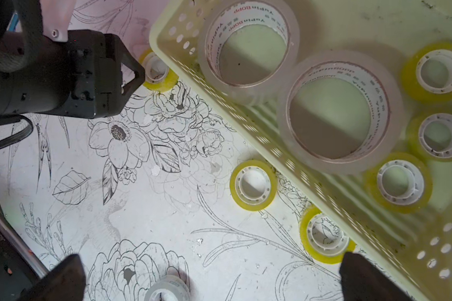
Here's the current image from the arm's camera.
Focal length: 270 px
Query: Relative to the gripper, where exactly is the yellow tape roll at column 444, row 54: left/right, above/below, ahead/behind? Answer in a sentence.
Result: Expressed in the hand's own frame, the displacement to the yellow tape roll at column 444, row 54 is 20 cm to the right, 3 cm up and 17 cm forward.
Query: How much lateral travel brings the tool tip in line with the large tape roll at column 253, row 7? Answer in a sentence.
Result: The left/right gap between the gripper fingers and the large tape roll at column 253, row 7 measures 4 cm to the right.
Query: Quick check: fingertips to the large tape roll at column 253, row 7, along the approach axis, how far? Answer in a sentence.
Result: Counting only the direction the gripper points, the large tape roll at column 253, row 7 is ahead of the jaw tips by 22 cm.
Query: how far up or down should you move the gripper, in its own frame, to line up on the large tape roll at column 253, row 7? Answer in a sentence.
Result: Relative to where the jaws point in the wrist view, the large tape roll at column 253, row 7 is 6 cm up.
